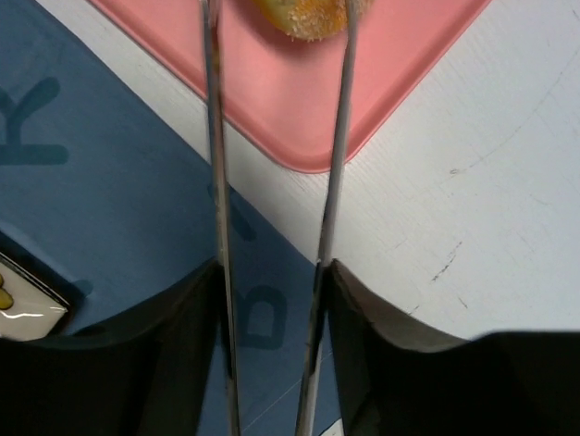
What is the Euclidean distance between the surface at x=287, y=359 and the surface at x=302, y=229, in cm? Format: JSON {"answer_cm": 9.4}
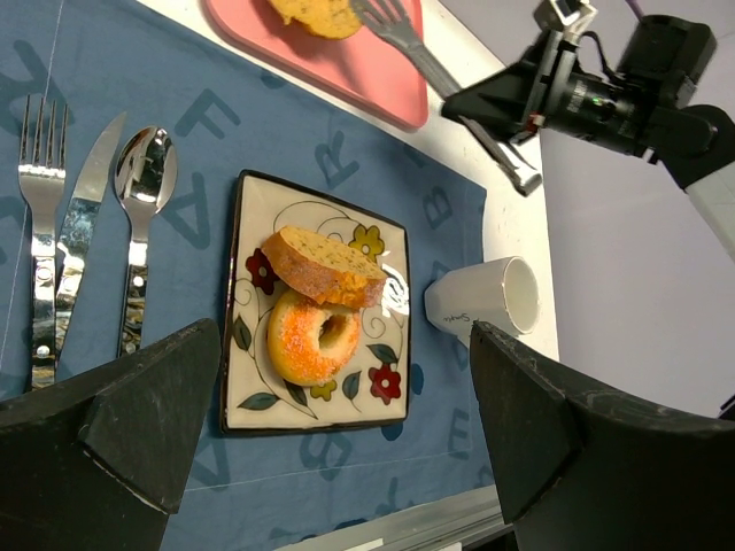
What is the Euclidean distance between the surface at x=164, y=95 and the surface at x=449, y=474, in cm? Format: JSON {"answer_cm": 48.7}
